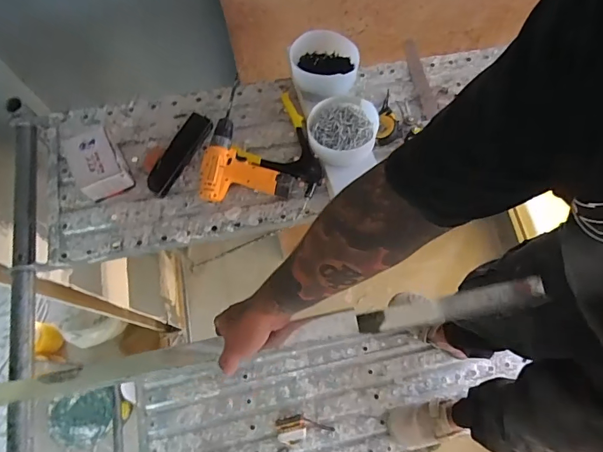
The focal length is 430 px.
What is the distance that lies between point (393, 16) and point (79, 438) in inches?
87.99

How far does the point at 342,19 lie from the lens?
122.9 cm

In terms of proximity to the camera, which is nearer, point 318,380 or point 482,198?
point 482,198

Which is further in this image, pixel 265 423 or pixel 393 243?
pixel 265 423

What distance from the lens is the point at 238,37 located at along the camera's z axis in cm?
125.3

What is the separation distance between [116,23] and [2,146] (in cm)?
49.3

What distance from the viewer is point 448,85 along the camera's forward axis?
1.07 metres

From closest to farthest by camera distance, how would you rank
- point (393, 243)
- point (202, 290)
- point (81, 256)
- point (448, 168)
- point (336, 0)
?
1. point (448, 168)
2. point (393, 243)
3. point (81, 256)
4. point (336, 0)
5. point (202, 290)

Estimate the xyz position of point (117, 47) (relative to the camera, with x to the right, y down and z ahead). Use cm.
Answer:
(-56.4, -55.1, 137.1)

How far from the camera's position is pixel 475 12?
122.9 centimetres

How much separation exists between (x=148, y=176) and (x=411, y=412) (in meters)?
0.91

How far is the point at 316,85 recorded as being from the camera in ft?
3.25

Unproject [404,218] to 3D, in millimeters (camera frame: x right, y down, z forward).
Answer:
(95, -7, 386)

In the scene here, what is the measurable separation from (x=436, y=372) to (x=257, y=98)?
3.031 feet

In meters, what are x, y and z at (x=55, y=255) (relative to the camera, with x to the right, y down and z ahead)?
(-0.524, 0.063, 0.962)

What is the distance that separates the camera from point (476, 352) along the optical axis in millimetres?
1027

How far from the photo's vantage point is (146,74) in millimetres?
1439

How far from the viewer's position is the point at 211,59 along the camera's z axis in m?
1.41

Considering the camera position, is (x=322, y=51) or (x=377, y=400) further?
(x=377, y=400)

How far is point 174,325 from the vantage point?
2.37 m

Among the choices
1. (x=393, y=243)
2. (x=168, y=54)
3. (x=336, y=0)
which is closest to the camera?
(x=393, y=243)

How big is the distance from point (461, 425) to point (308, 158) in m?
0.81

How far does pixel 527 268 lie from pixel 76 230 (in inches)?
35.58
